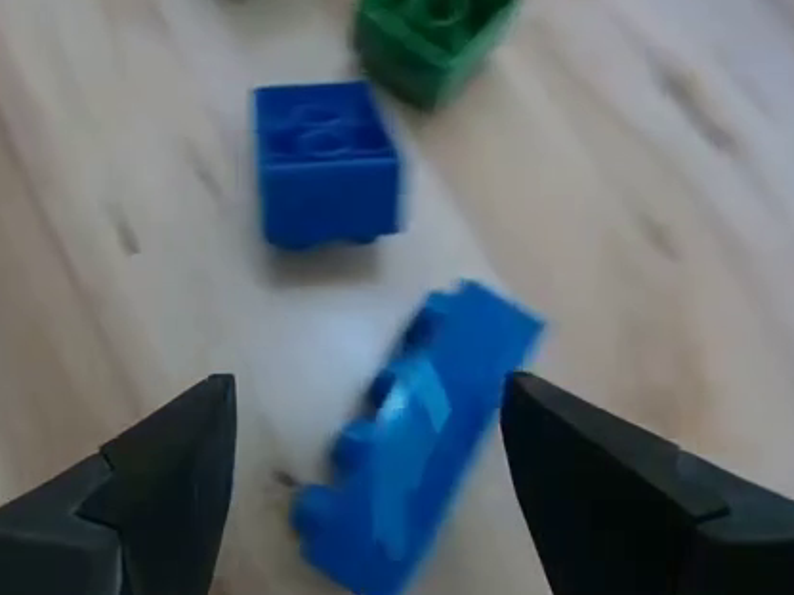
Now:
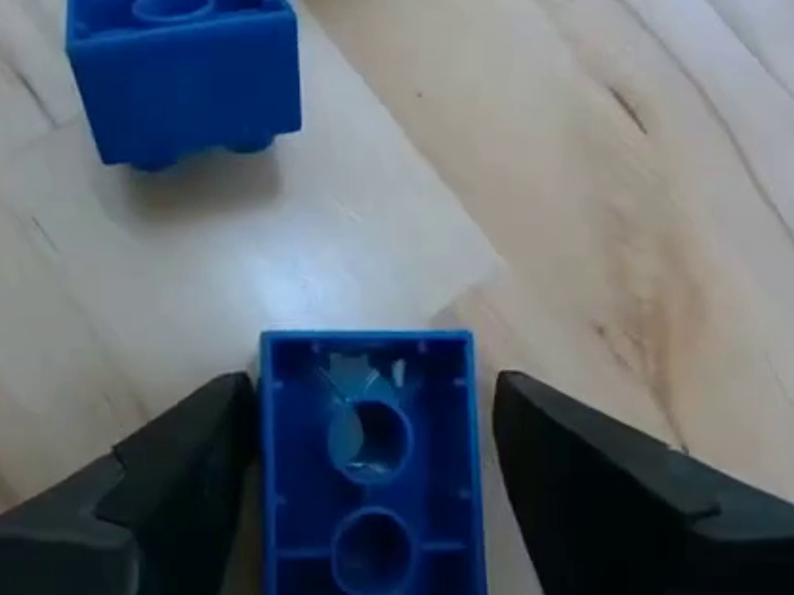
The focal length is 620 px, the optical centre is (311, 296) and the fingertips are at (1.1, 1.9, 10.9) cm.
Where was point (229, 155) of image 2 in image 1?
[344, 245]
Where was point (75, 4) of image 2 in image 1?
[262, 137]
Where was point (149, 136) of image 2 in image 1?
[300, 228]
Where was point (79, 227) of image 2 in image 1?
[233, 282]
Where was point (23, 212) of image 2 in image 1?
[197, 266]
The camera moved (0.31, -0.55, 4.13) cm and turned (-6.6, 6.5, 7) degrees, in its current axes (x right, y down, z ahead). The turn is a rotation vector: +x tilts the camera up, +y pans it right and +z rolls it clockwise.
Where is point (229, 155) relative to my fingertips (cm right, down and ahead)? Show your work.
In image 1: (344, 245)
Lens distortion: small
With the camera's turn undone = (344, 245) rotated by (6.6, -6.5, -7) degrees = (263, 173)
Disparity in x = 263 - 229 = 34 px
Pixels from centre = 263 - 311 = -48 px
Depth = (focal length * move right - pixels from centre * move ahead) / disparity = (620 * 0.31 - (-48) * 4.13) / 34 = (192.2 - (-198.24)) / 34 = 390.44 / 34 = 11.5 cm
Right of the camera = (x - centre x) * depth / focal length = (229 - 311) * 11.5 / 620 = -1.5 cm
Down from the camera = (y - centre y) * depth / focal length = (155 - 296) * 11.5 / 620 = -2.6 cm
From the fingertips = (right, down, depth) - fingertips = (-1.5, -2.6, 11.5) - (1.1, 1.9, 10.9) = (-2.6, -4.5, 0.6) cm
Between the fingers? no
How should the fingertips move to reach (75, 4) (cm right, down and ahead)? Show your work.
In image 1: (262, 137)
Lens distortion: small
With the camera's turn undone = (262, 137) rotated by (6.6, -6.5, -7) degrees = (162, 67)
Disparity in x = 162 - 75 = 87 px
Pixels from centre = 162 - 311 = -149 px
Depth = (focal length * move right - pixels from centre * move ahead) / disparity = (620 * 0.31 - (-149) * 4.13) / 87 = (192.2 - (-615.37)) / 87 = 807.57 / 87 = 9.3 cm
Right of the camera = (x - centre x) * depth / focal length = (75 - 311) * 9.3 / 620 = -3.5 cm
Down from the camera = (y - centre y) * depth / focal length = (4 - 296) * 9.3 / 620 = -4.4 cm
From the fingertips = (right, down, depth) - fingertips = (-3.5, -4.4, 9.3) - (1.1, 1.9, 10.9) = (-4.6, -6.3, -1.6) cm
Between the fingers? no
